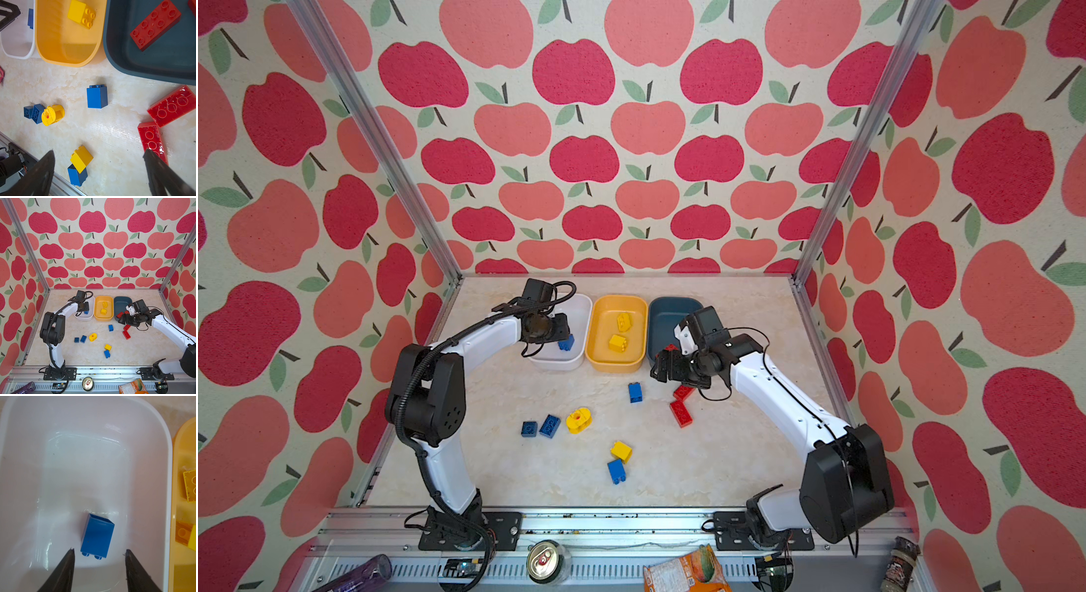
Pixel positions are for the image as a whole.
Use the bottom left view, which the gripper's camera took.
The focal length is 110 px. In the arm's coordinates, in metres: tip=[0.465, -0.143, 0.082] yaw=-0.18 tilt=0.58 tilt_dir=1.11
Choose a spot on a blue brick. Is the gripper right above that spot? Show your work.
Blue brick: at (97, 535)
Spot straight below the gripper: (93, 541)
Error right in the image ≈ 0.005 m
Error up in the image ≈ 0.006 m
Image right, in the arm's axes = (cos(yaw), sin(yaw)) = (cos(-0.18), sin(-0.18)) = (0.984, -0.179)
Image up, in the arm's axes = (-sin(yaw), cos(yaw)) = (0.179, 0.984)
Move = error right × image right + error up × image up = 0.005 × (0.984, -0.179) + 0.006 × (0.179, 0.984) = (0.006, 0.005) m
New position = tip + move = (0.465, -0.143) + (0.006, 0.005) = (0.471, -0.138) m
Length of the move = √(0.006² + 0.005²) = 0.008 m
Lined up (within 0.02 m)? 0.008 < 0.02, so yes
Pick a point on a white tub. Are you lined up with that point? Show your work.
White tub: at (21, 481)
Spot straight below the gripper: (93, 541)
Error right in the image ≈ -0.078 m
Error up in the image ≈ 0.064 m
Image right, in the arm's axes = (cos(yaw), sin(yaw)) = (cos(-0.18), sin(-0.18)) = (0.984, -0.179)
Image up, in the arm's axes = (-sin(yaw), cos(yaw)) = (0.179, 0.984)
Move = error right × image right + error up × image up = -0.078 × (0.984, -0.179) + 0.064 × (0.179, 0.984) = (-0.065, 0.077) m
New position = tip + move = (0.465, -0.143) + (-0.065, 0.077) = (0.400, -0.066) m
Length of the move = √((-0.065)² + 0.077²) = 0.101 m
Lined up (within 0.02 m)? 0.101 ≥ 0.02, so no
